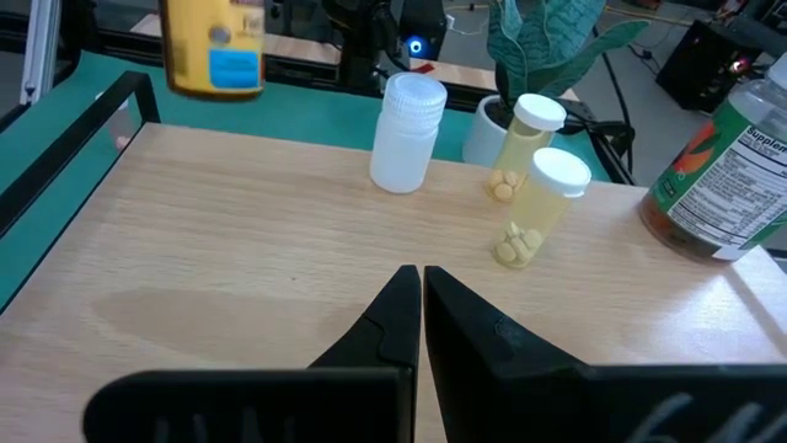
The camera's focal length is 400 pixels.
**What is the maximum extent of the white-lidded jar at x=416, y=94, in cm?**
6.6

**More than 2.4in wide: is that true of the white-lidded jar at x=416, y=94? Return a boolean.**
false

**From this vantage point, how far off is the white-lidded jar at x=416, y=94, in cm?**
19.8

